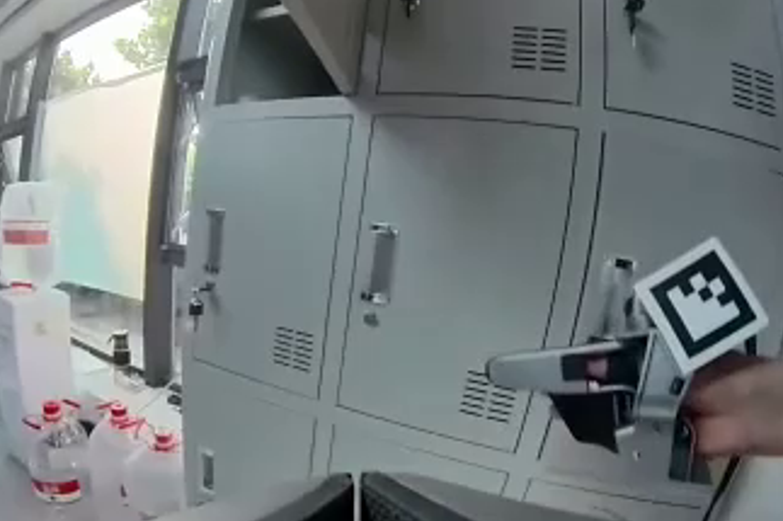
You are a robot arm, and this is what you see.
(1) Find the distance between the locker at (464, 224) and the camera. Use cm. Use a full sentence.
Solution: The image puts the locker at (464, 224) at a depth of 44.0 centimetres.
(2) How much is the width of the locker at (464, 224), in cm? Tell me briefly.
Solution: The true width of the locker at (464, 224) is 25.5 centimetres.
